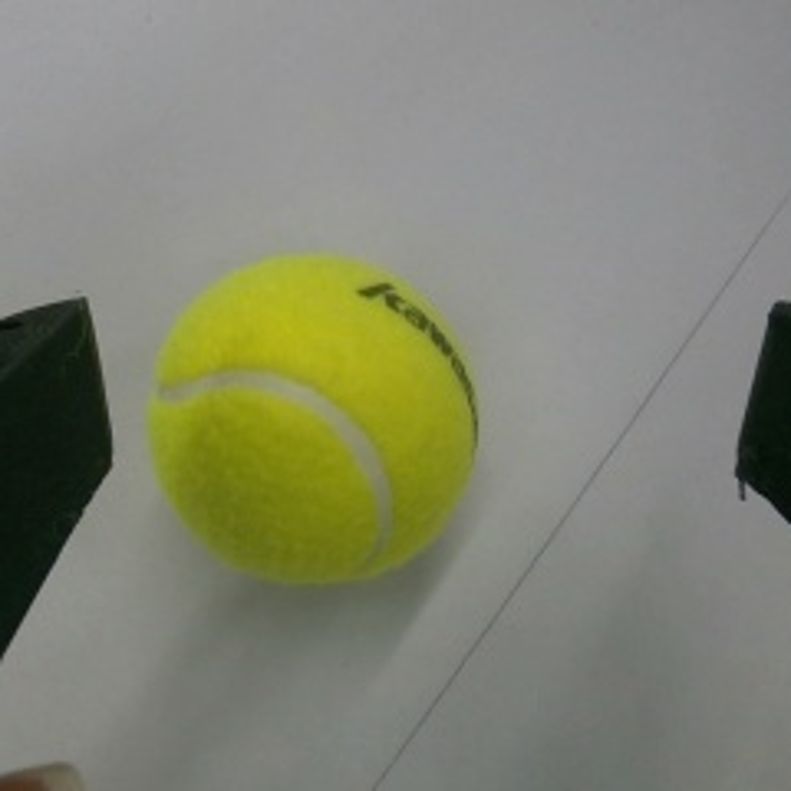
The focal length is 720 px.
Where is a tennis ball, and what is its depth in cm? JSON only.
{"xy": [314, 397], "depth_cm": 11.8}
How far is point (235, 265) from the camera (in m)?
0.195
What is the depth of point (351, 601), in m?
0.168
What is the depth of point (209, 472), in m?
0.122
